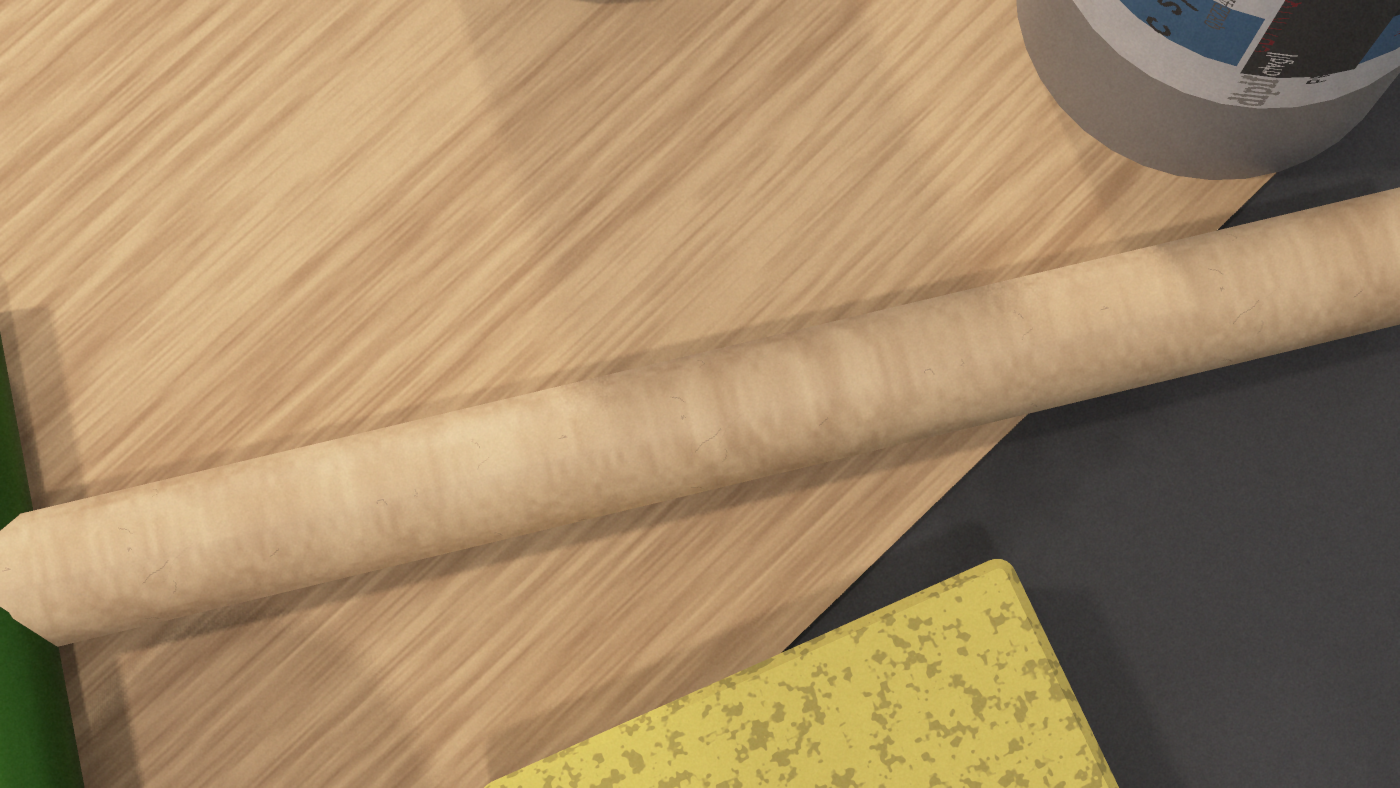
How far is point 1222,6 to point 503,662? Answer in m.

0.171 m

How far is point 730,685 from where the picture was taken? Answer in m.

0.408 m

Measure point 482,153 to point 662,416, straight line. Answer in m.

0.072 m

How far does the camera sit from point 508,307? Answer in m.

0.456 m

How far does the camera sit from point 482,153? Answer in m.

0.463 m

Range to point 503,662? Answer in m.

0.441 m

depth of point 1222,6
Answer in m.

0.388 m

